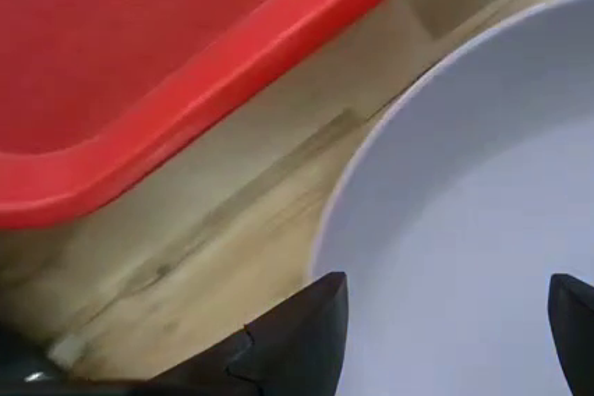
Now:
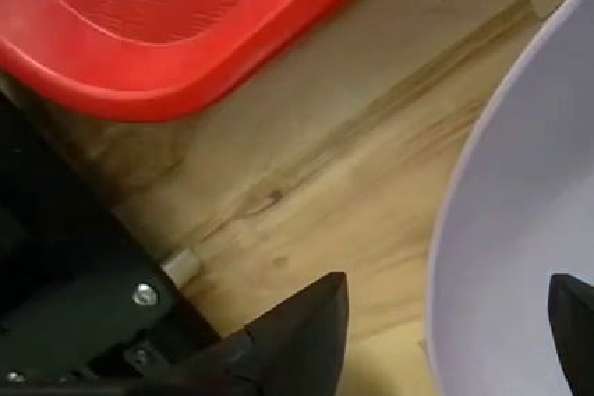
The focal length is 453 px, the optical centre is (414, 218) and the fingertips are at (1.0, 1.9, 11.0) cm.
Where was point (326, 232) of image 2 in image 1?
[210, 297]
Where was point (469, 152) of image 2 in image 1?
[332, 208]
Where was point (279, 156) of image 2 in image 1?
[162, 239]
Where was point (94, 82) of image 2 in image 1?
out of view
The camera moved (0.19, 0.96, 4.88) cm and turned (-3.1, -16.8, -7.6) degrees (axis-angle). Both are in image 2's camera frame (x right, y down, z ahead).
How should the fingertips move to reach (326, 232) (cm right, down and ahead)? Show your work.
Match in image 1: (210, 297)
Lens distortion: small
Corrected for the turn = (210, 297) rotated by (3.1, 16.8, 7.6) degrees = (349, 250)
Shift in x = 349 - 326 = 23 px
Pixels from centre = 349 - 414 = -65 px
Depth = (focal length · move right - pixels from centre · move ahead) / shift = (453 · 0.19 - (-65) · 4.88) / 23 = (86.07 - (-317.2)) / 23 = 403.27 / 23 = 17.5 cm
Right of the camera = (x - centre x) · depth / focal length = (326 - 414) · 17.5 / 453 = -3.4 cm
Down from the camera = (y - centre y) · depth / focal length = (232 - 218) · 17.5 / 453 = 0.5 cm
Offset = (right, down, depth) - fingertips = (-3.4, 0.5, 17.5) - (1.0, 1.9, 11.0) = (-4.4, -1.4, 6.5) cm
Would closing now pinch that exact spot? no
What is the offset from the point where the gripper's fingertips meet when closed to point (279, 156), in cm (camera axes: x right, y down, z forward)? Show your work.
Match in image 1: (162, 239)
Lens distortion: small
Corrected for the turn = (162, 239) rotated by (3.1, 16.8, 7.6) degrees = (316, 192)
Shift in x = 316 - 279 = 37 px
Pixels from centre = 316 - 414 = -98 px
Depth = (focal length · move right - pixels from centre · move ahead) / shift = (453 · 0.19 - (-98) · 4.88) / 37 = (86.07 - (-478.24)) / 37 = 564.31 / 37 = 15.3 cm
Right of the camera = (x - centre x) · depth / focal length = (279 - 414) · 15.3 / 453 = -4.6 cm
Down from the camera = (y - centre y) · depth / focal length = (156 - 218) · 15.3 / 453 = -2.1 cm
Offset = (right, down, depth) - fingertips = (-4.6, -2.1, 15.3) - (1.0, 1.9, 11.0) = (-5.6, -4.0, 4.3) cm
Would closing now pinch that exact spot? no
